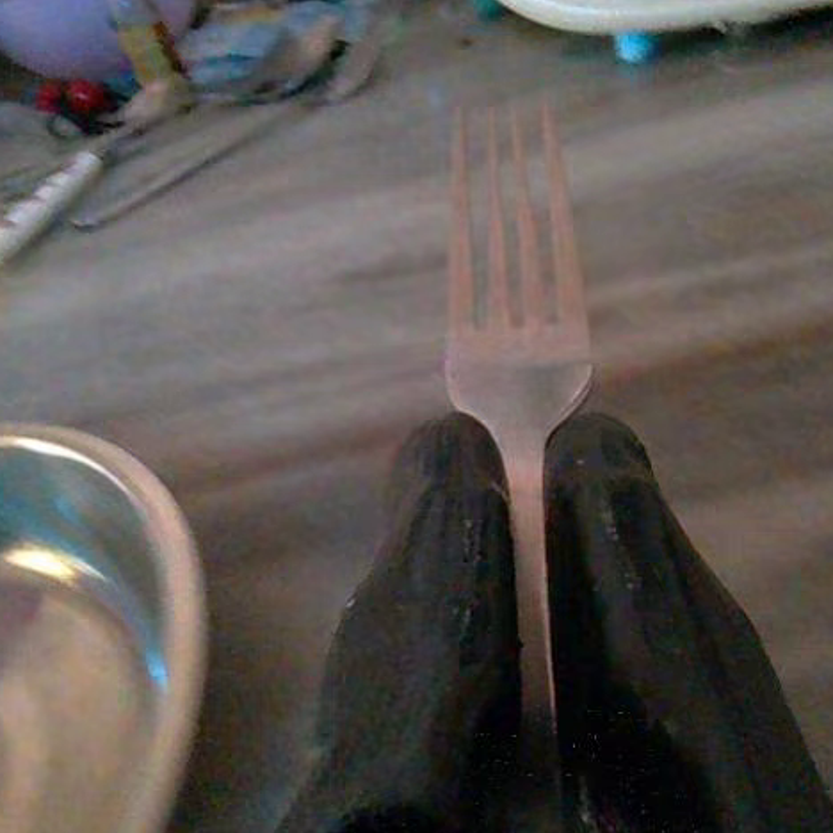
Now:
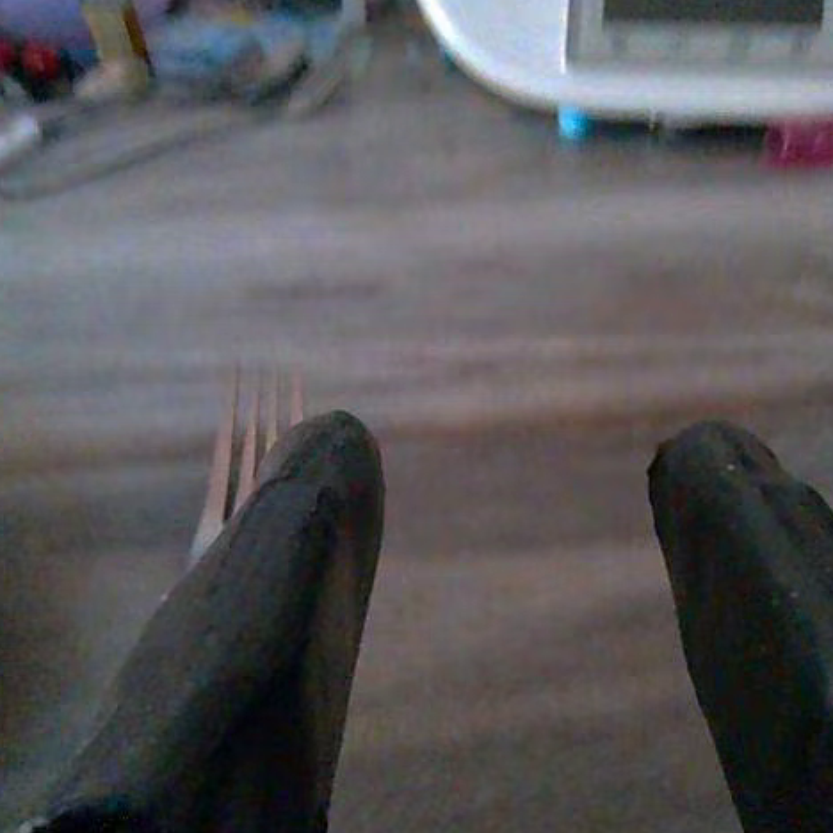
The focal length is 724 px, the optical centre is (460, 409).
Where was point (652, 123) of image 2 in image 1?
[722, 26]
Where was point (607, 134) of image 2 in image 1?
[674, 48]
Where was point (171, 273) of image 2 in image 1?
[257, 276]
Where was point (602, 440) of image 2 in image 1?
[755, 371]
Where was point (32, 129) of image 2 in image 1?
[92, 160]
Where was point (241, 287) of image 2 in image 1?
[330, 277]
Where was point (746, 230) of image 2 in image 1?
out of view
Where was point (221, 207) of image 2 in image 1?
[290, 202]
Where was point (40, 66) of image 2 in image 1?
[85, 102]
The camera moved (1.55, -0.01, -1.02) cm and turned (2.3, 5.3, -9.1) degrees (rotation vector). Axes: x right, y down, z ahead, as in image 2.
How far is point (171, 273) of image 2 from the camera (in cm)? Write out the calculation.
Match in image 1: (257, 276)
Lens distortion: small
With the camera's turn undone = (257, 276) rotated by (-2.3, -5.3, 9.1) degrees = (207, 266)
Disparity in x = 207 - 171 = 36 px
Pixels from centre = 207 - 460 = -253 px
Depth = (focal length × move right - pixels from centre × move ahead) / disparity = (724 × 1.55 - (-253) × (-1.02)) / 36 = (1122.2 - 258.06) / 36 = 864.14 / 36 = 24.0 cm
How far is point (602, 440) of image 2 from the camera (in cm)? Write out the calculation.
Match in image 1: (755, 371)
Lens distortion: small
With the camera's turn undone = (755, 371) rotated by (-2.3, -5.3, 9.1) degrees = (680, 441)
Disparity in x = 680 - 602 = 78 px
Pixels from centre = 680 - 460 = 220 px
Depth = (focal length × move right - pixels from centre × move ahead) / disparity = (724 × 1.55 - 220 × (-1.02)) / 78 = (1122.2 - (-224.4)) / 78 = 1346.6 / 78 = 17.3 cm
